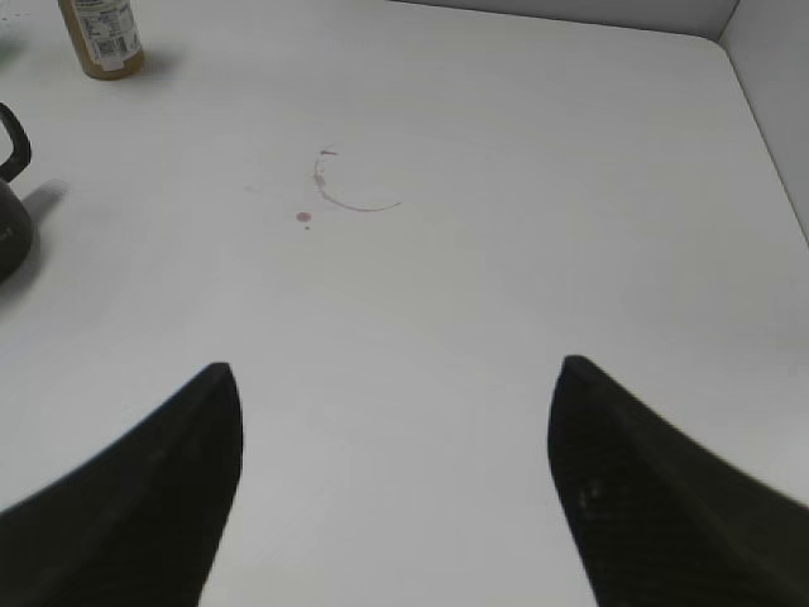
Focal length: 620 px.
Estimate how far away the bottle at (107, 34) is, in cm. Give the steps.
Physical span ≈ 4.8 cm
Edge pixels: (74, 43), (135, 27)
Span in pixels = √((135 − 74)² + (43 − 27)²) = 63 px
Distance = focal length × physical span ÷ span in pixels = 620 × 4.8 ÷ 63 = 47.2 cm
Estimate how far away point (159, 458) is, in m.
0.084
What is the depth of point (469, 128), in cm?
51.2
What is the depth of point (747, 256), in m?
0.445
